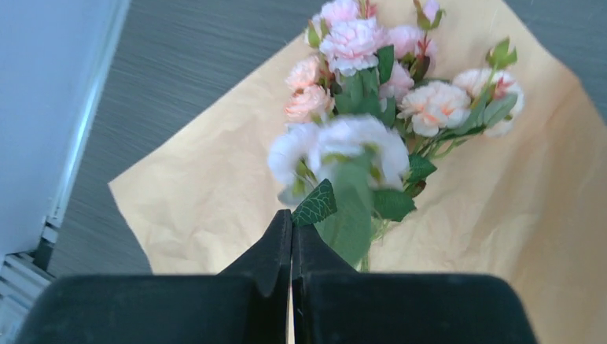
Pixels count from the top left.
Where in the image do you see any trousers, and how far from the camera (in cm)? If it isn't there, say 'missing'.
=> missing
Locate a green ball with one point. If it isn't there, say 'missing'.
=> missing
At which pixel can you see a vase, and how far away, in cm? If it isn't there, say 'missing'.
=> missing
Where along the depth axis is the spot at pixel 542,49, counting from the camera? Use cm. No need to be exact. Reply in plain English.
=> About 38 cm.
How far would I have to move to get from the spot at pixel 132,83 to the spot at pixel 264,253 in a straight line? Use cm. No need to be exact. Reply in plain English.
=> Close to 53 cm.
